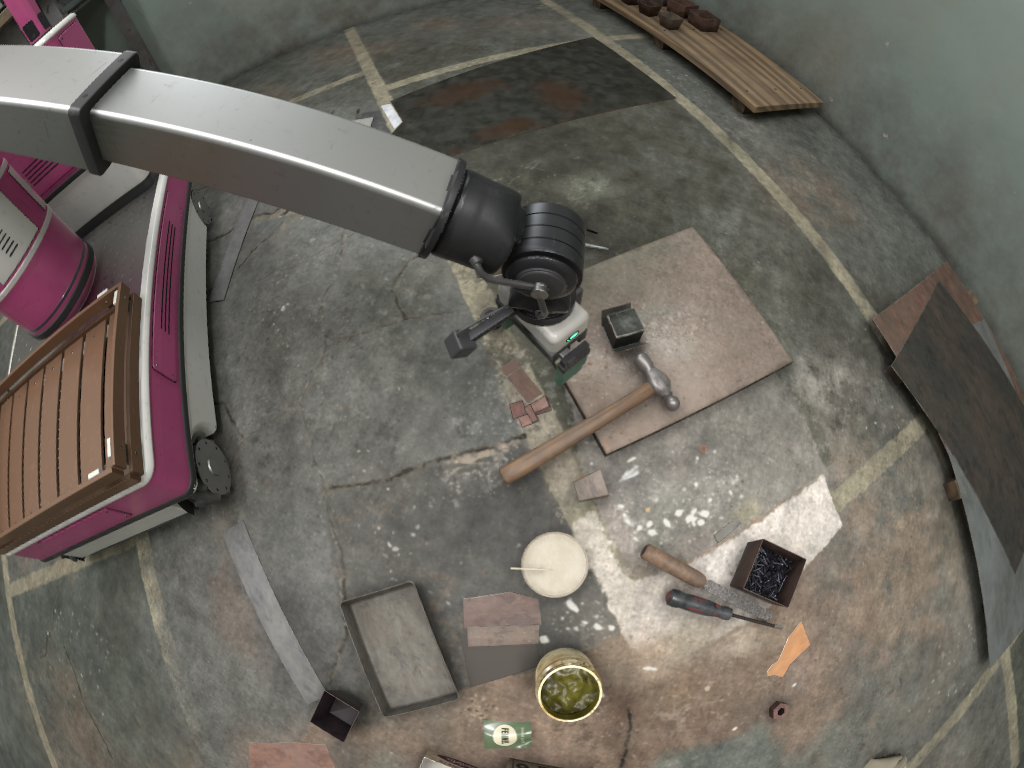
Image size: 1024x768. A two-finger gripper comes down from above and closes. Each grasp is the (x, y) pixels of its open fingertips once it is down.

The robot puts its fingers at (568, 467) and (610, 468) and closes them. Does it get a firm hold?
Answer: No

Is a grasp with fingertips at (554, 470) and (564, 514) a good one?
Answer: No

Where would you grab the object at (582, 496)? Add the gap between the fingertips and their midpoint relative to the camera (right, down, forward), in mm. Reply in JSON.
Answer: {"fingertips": [[568, 494], [607, 482]], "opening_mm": 65, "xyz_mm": [119, 164, 679]}

